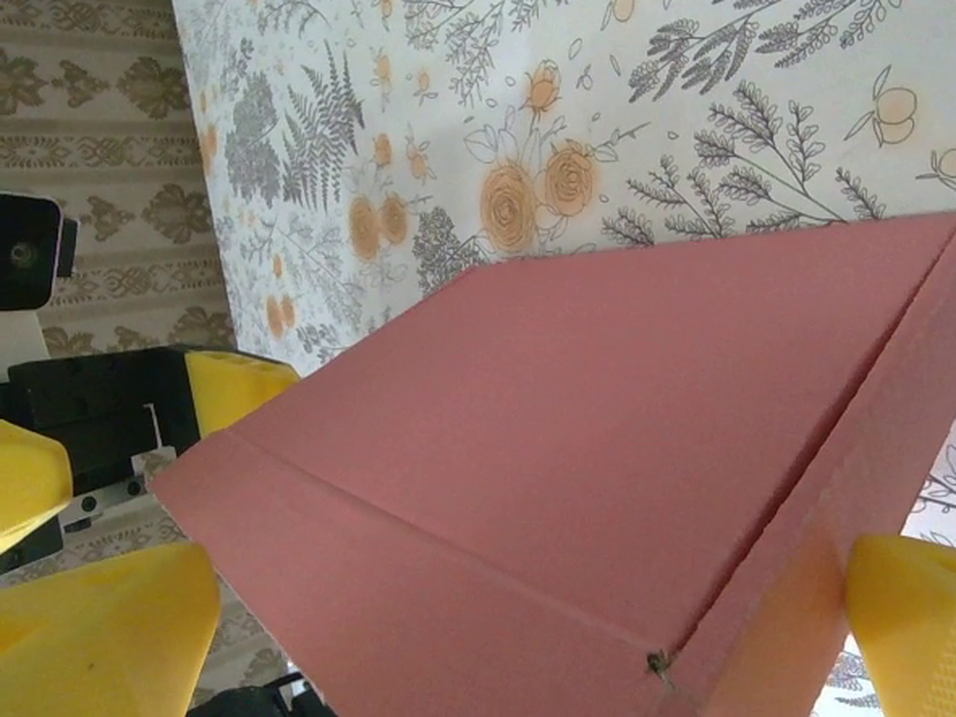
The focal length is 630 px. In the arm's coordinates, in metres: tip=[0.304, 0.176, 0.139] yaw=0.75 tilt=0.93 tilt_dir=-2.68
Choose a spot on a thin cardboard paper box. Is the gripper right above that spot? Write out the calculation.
Thin cardboard paper box: at (594, 462)
Spot straight below the gripper: (530, 568)
Gap right in the image ≈ -0.009 m (as if seen from straight overhead; perspective puts the point's pixel right of the landing spot)
Gap up in the image ≈ 0.008 m
Image right, in the arm's axes = (cos(yaw), sin(yaw)) = (cos(0.75), sin(0.75)) = (0.732, 0.682)
Image up, in the arm's axes = (-sin(yaw), cos(yaw)) = (-0.682, 0.732)
Move = gap right * image right + gap up * image up = -0.009 * (0.732, 0.682) + 0.008 * (-0.682, 0.732) = (-0.012, 0.000) m
New position = tip + move = (0.304, 0.176) + (-0.012, 0.000) = (0.292, 0.176) m
Length of the move = sqrt((-0.012)^2 + 0.000^2) = 0.012 m
Lined up (within 0.02 m)? 0.012 < 0.02, so yes
